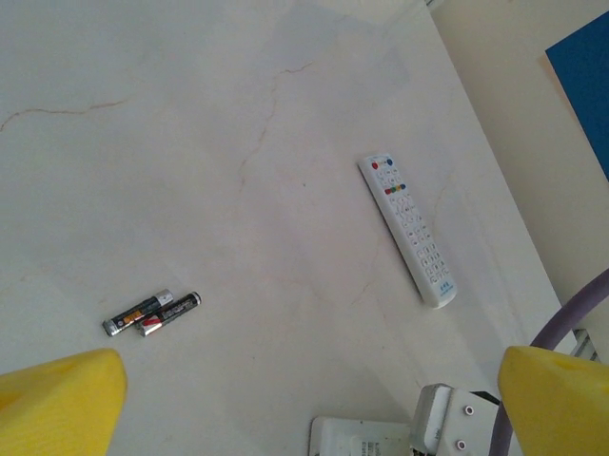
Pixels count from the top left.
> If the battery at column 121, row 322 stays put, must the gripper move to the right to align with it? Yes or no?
no
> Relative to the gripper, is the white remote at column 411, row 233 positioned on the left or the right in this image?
right
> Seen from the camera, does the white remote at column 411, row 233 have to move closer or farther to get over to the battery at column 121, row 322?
closer
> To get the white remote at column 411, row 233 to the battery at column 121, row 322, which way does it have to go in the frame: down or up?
down
